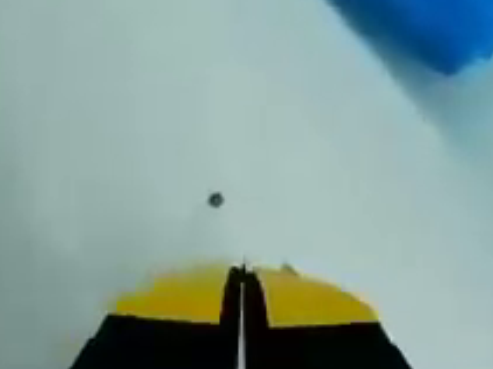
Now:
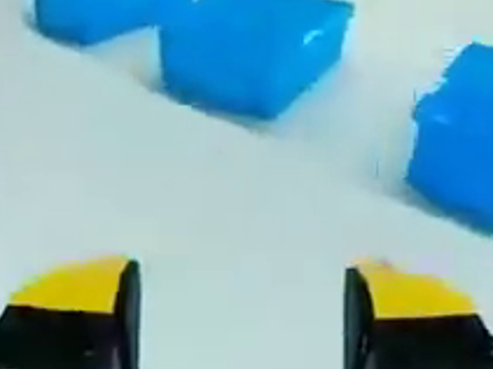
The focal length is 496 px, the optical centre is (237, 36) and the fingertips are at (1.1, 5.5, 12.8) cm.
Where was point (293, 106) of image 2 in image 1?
[491, 58]
